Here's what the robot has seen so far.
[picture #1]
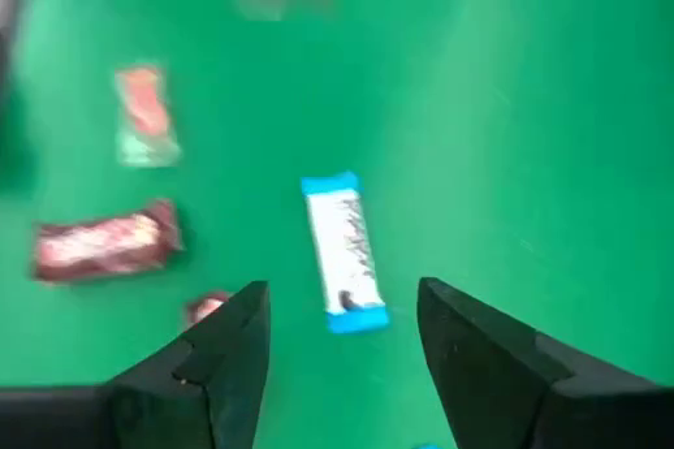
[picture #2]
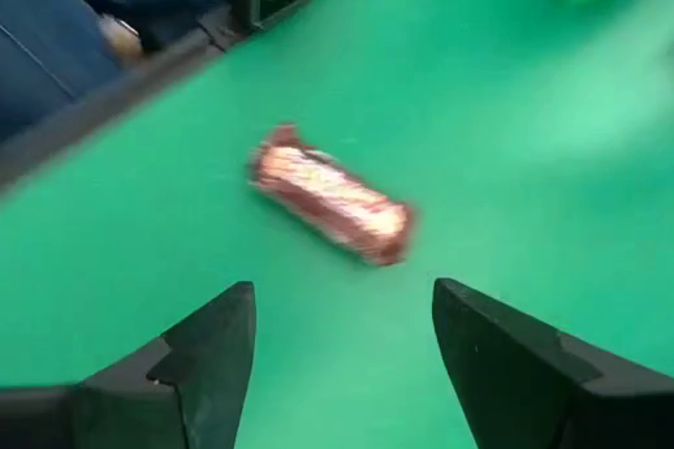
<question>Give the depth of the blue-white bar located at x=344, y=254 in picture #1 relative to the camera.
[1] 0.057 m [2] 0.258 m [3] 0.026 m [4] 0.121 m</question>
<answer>[2] 0.258 m</answer>
